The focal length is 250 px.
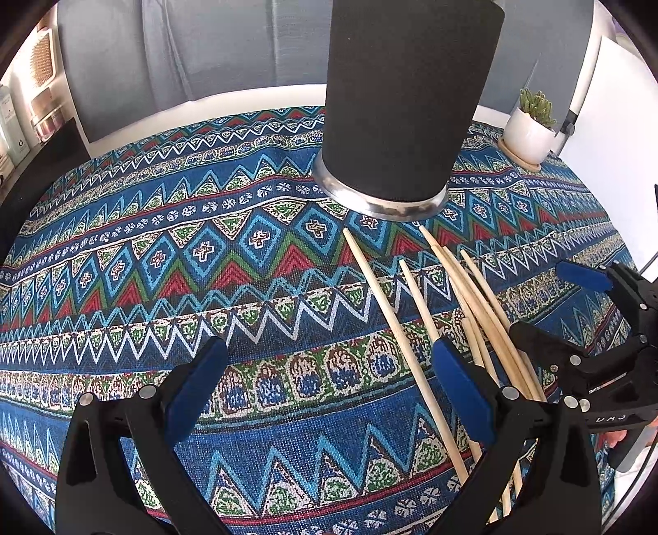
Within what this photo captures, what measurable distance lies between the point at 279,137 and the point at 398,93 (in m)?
0.152

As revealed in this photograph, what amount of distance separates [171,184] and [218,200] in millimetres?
63

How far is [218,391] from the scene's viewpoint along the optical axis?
4.09 inches

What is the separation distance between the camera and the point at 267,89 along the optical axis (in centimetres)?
33.1

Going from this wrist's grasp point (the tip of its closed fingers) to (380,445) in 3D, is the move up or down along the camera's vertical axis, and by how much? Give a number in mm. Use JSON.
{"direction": "down", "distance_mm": 47}

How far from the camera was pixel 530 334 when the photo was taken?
107mm

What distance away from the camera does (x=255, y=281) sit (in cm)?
13.9

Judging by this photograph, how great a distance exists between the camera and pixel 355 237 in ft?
0.531

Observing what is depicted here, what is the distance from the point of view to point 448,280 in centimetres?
14.9

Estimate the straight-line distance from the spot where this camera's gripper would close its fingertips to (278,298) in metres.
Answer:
0.032

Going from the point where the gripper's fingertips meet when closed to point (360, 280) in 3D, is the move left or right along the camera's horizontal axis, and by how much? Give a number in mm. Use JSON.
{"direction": "right", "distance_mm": 18}

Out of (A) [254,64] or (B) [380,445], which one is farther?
(A) [254,64]

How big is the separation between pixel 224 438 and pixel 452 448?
0.110m

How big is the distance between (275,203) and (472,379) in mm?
154

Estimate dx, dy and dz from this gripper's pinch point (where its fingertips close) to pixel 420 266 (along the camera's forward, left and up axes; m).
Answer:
(0.021, -0.058, 0.036)

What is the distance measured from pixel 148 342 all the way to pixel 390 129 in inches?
7.22

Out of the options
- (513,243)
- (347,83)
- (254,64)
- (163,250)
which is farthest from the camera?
(254,64)

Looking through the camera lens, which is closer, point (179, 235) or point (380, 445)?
point (380, 445)

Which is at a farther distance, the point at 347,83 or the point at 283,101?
the point at 283,101

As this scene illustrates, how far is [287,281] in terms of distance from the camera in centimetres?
13.9

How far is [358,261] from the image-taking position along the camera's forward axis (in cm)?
14.7

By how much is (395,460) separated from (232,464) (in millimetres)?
75

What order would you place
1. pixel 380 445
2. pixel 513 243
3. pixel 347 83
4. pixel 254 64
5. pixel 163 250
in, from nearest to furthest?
pixel 380 445 → pixel 347 83 → pixel 163 250 → pixel 513 243 → pixel 254 64

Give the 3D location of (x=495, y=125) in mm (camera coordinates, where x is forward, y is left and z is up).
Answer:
(436, -403, 345)

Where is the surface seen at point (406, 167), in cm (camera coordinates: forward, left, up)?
(14.7, -5.0, 6.4)

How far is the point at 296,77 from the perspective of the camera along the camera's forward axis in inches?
12.80

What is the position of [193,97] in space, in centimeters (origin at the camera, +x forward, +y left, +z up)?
(30.5, 22.3, 28.3)
